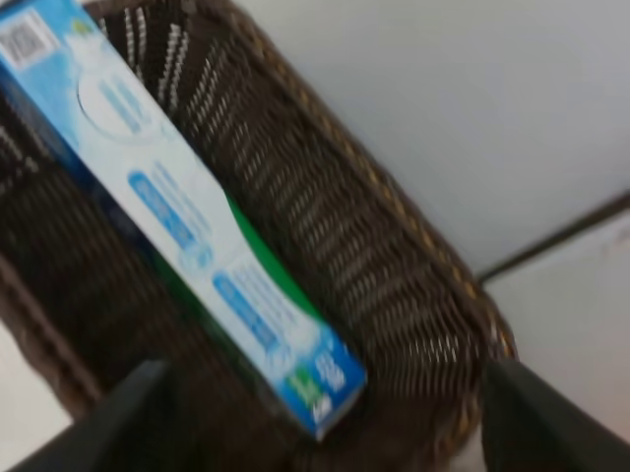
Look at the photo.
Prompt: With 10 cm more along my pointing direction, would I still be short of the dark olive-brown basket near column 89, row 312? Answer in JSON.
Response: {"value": true}

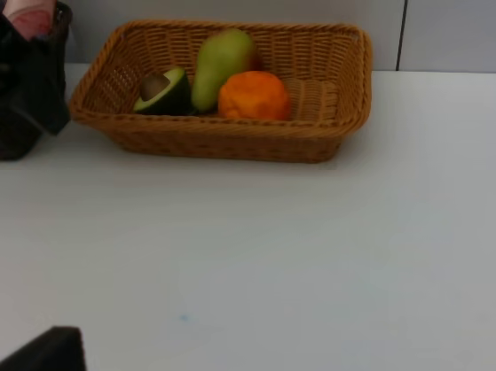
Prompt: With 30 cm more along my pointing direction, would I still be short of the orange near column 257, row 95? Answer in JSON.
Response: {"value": true}

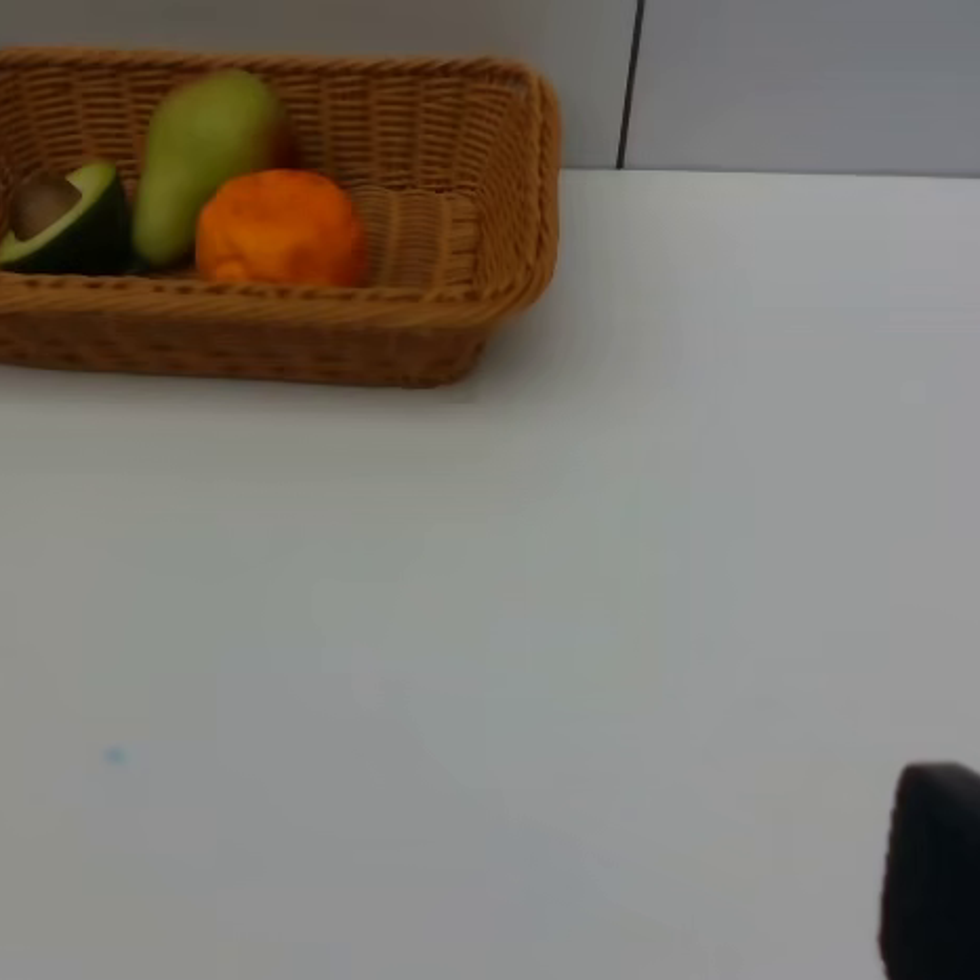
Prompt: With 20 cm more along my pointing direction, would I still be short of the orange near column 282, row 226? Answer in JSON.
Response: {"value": true}

